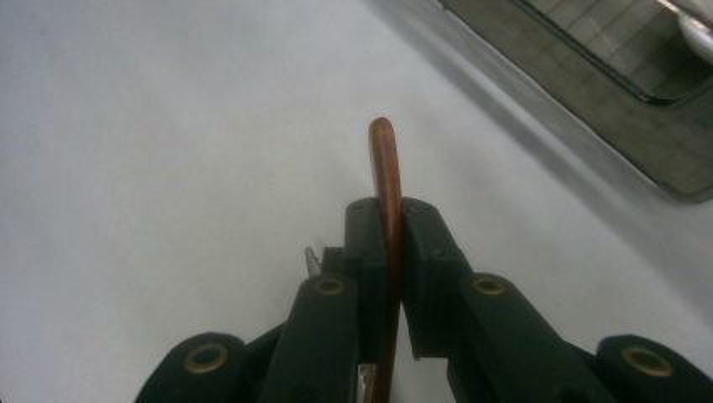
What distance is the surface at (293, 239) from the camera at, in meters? 0.154 m
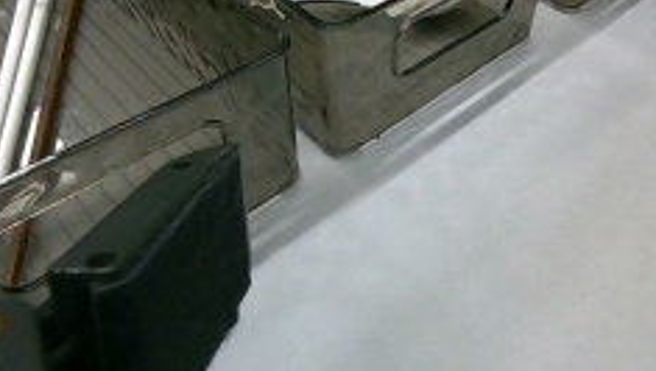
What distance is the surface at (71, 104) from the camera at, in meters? 0.320 m
